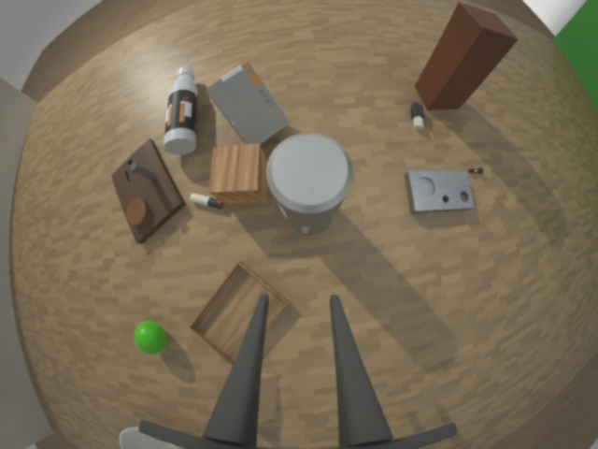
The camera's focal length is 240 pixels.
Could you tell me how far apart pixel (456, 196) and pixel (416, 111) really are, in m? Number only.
0.12

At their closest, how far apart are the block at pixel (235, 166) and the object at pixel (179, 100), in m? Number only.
0.05

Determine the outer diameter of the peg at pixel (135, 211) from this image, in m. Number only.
0.04

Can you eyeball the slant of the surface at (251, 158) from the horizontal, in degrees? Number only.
0

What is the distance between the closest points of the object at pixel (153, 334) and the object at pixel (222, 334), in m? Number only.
0.04

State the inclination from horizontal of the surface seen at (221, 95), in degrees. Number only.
41

